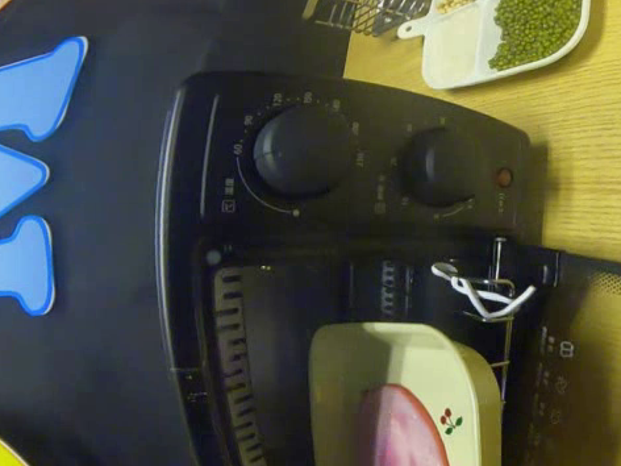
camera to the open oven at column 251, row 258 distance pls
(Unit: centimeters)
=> Roughly 15.8 centimeters from the viewpoint.
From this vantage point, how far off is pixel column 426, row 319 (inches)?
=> Around 7.4 inches.
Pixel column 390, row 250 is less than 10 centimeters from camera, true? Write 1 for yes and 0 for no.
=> 0
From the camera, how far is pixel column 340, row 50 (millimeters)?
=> Roughly 490 millimeters from the viewpoint.
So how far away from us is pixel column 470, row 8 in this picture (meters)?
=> Its depth is about 0.254 meters.
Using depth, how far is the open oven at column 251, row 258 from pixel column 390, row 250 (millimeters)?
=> It comes to 60 millimeters.
